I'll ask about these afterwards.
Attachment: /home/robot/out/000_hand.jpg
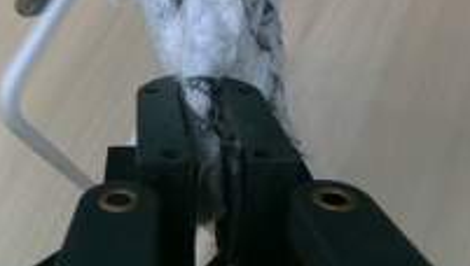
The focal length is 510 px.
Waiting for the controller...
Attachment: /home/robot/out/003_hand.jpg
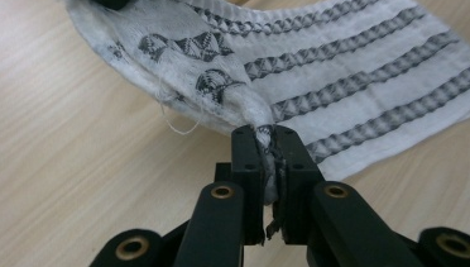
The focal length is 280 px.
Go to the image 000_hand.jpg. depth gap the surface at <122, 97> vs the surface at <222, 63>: 11.3 in
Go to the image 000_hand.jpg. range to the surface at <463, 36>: 14.9 in
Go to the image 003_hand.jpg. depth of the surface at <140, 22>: 4.1 in
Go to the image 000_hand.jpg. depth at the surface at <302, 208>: 2.9 in
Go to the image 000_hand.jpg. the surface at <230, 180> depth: 3.5 in
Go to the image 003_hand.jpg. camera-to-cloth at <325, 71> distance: 8.0 in
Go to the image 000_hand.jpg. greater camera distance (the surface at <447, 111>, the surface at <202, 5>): the surface at <447, 111>
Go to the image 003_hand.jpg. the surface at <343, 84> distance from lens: 7.7 in
